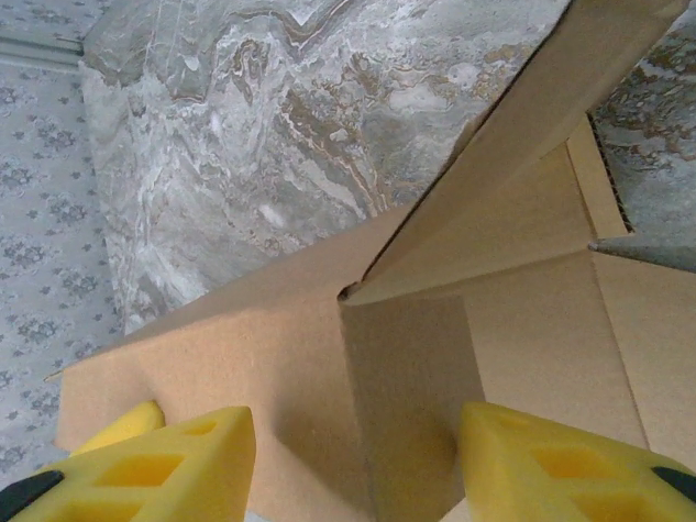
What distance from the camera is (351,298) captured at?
0.279 ft

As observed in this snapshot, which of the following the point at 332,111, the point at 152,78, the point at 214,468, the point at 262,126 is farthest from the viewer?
the point at 152,78

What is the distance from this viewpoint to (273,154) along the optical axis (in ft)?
1.107

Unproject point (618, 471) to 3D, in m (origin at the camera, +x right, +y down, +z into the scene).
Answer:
(0.040, 0.031, 0.062)

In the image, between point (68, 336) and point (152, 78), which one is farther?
point (68, 336)

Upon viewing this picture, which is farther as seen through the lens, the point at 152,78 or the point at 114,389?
the point at 152,78

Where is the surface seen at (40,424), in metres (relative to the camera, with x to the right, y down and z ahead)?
(-0.467, 0.249, 0.649)

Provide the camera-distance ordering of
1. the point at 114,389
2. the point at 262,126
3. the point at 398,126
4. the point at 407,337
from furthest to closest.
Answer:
the point at 262,126 > the point at 398,126 > the point at 114,389 > the point at 407,337

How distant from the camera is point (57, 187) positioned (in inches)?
26.07

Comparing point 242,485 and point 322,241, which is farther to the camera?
point 322,241

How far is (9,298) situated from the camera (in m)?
0.621

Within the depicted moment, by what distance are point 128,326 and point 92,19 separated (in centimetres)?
43.1

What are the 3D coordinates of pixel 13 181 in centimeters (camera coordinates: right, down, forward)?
(-48.8, -11.6, 62.4)

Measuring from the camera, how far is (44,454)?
0.652m

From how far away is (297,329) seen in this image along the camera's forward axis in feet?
0.306

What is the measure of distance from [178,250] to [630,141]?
43.4 centimetres

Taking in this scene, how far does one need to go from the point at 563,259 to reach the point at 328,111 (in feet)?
0.581

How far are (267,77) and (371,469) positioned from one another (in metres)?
0.314

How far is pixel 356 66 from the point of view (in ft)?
0.872

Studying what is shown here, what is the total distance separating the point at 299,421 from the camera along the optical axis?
0.301 ft

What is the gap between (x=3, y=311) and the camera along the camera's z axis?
61.7 cm

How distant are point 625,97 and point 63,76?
2.547ft
